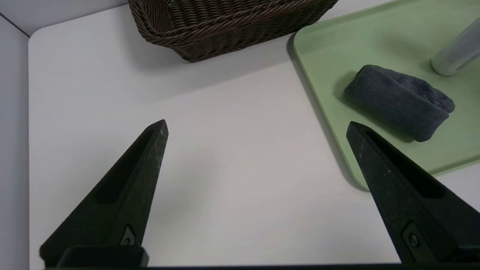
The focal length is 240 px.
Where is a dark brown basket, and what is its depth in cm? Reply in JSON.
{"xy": [207, 28], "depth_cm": 28.6}
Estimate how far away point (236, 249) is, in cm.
29.6
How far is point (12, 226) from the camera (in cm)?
31.8
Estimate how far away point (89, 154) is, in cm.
35.1
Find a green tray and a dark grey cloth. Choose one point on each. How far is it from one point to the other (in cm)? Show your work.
Green tray: pixel (390, 36), depth: about 38.0 cm
Dark grey cloth: pixel (397, 96), depth: about 29.3 cm
Offset across the image: about 12.0 cm
Depth offset = 38.0 - 29.3 = 8.7 cm
Total distance = sqrt(offset across the image^2 + depth offset^2) = sqrt(12.0^2 + 8.7^2) = 14.8 cm
